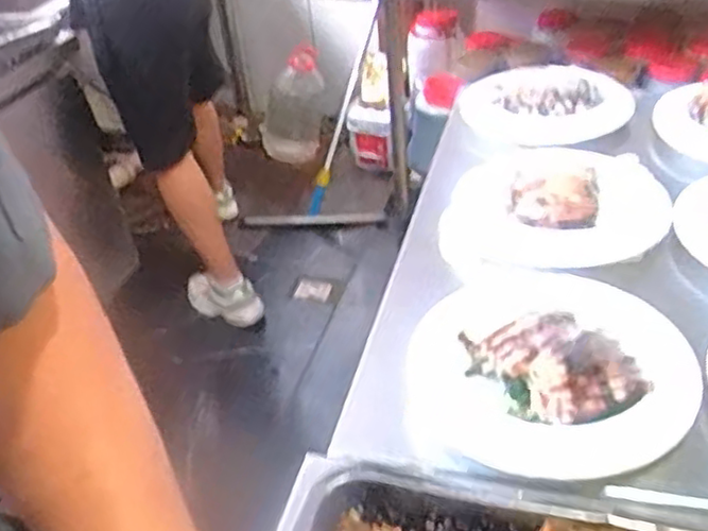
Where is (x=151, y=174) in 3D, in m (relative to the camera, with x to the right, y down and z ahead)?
(-0.649, -0.291, 2.360)

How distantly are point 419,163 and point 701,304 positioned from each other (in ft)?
6.653

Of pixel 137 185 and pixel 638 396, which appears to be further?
pixel 137 185

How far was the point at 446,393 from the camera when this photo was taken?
65.3 cm

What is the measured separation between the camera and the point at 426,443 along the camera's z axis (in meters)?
0.613

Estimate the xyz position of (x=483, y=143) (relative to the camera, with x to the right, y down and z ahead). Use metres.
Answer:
(0.196, -0.184, 1.099)

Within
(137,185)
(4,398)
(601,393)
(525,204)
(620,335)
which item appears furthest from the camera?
(137,185)

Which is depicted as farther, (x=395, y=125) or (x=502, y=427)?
(x=395, y=125)

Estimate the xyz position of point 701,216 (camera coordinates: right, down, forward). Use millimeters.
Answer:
(405, -58, 841)

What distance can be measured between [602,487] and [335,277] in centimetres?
181.4

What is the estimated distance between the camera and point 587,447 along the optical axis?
56.0 cm

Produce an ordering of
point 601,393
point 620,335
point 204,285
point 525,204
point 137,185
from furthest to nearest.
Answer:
1. point 137,185
2. point 204,285
3. point 525,204
4. point 620,335
5. point 601,393

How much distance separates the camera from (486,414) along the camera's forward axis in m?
0.614

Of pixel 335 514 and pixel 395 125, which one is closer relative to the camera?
pixel 335 514

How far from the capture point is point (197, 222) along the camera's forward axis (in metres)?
2.086

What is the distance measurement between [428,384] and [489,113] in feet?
2.106

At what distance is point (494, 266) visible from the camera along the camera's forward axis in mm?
803

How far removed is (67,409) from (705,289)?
25.91 inches

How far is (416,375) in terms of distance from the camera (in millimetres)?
691

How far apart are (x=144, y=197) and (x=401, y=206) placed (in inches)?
36.63

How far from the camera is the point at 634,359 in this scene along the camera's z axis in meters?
0.632

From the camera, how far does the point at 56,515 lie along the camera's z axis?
32.9cm

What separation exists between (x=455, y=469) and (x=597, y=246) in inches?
13.33
